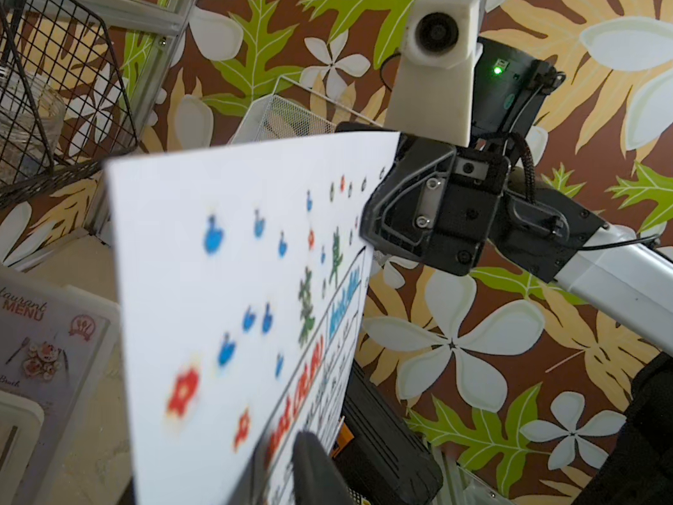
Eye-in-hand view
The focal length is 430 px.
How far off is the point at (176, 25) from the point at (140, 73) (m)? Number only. 0.097
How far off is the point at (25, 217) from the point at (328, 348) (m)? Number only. 0.599
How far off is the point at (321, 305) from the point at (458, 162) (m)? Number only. 0.172
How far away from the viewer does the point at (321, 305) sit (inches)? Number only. 5.3
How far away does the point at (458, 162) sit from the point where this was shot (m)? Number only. 0.274
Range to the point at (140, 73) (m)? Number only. 0.647
